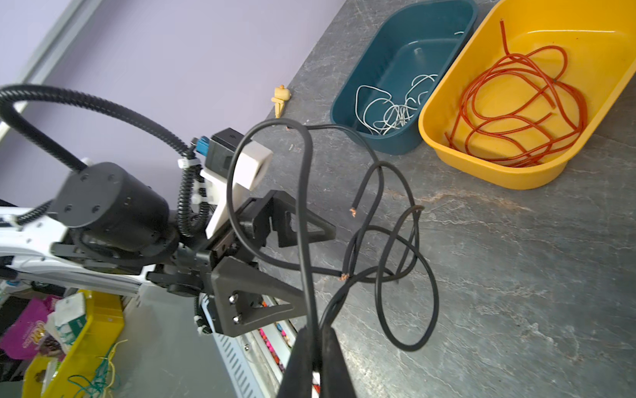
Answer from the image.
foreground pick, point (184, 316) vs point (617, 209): point (617, 209)
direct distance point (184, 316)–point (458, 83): 26 inches
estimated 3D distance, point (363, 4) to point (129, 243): 28 inches
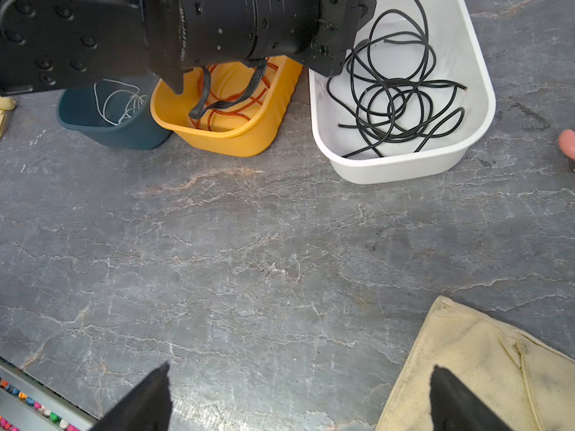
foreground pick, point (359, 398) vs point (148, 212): point (359, 398)
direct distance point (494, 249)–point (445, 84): 7 inches
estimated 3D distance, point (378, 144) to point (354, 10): 6 inches
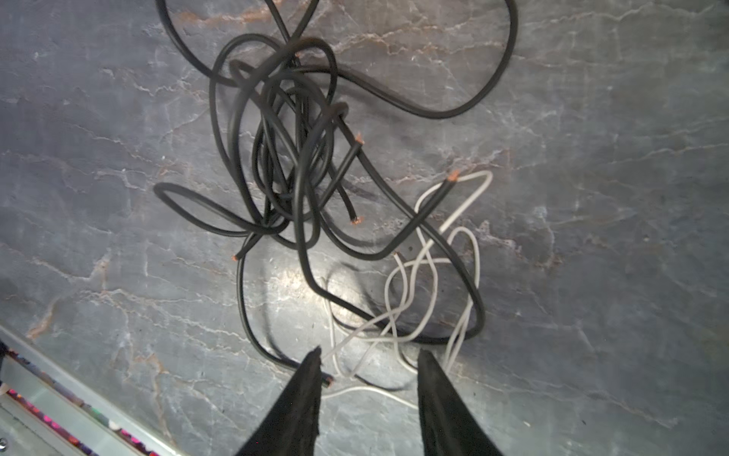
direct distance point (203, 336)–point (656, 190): 10 inches
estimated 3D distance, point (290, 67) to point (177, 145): 3 inches
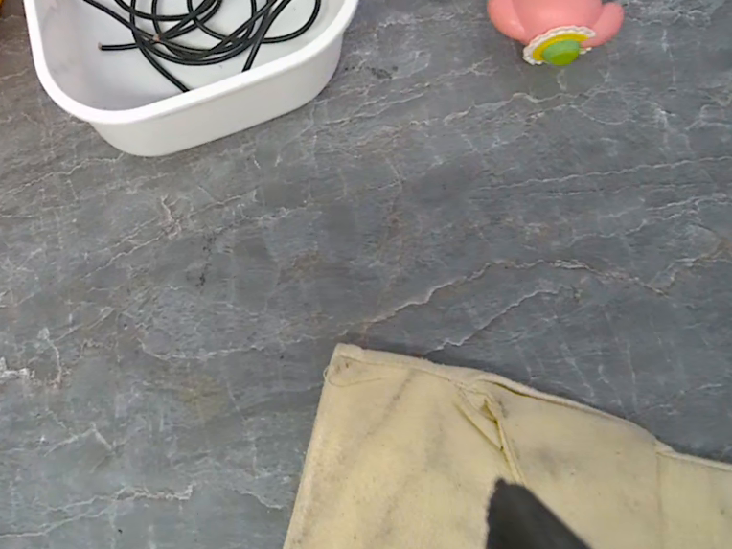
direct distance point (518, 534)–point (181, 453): 9 inches
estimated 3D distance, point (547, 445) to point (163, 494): 6 inches
